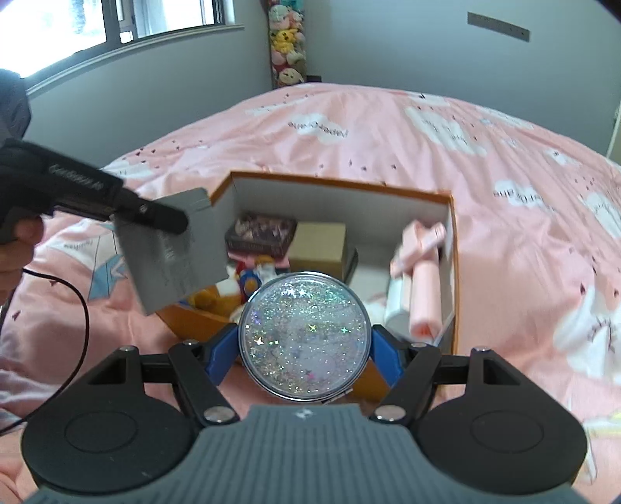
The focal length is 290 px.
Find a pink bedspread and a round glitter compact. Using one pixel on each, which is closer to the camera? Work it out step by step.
Pink bedspread: pixel (388, 132), depth ≈ 63.5 cm
Round glitter compact: pixel (305, 335), depth ≈ 12.8 cm
Compare the depths: 12.8 < 63.5
Closer to the camera: round glitter compact
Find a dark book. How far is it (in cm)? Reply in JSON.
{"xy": [260, 233], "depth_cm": 39.6}
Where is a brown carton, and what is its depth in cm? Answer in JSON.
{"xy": [318, 246], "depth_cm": 32.3}
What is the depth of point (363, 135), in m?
0.654
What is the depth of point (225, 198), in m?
0.387
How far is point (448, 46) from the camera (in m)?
1.317
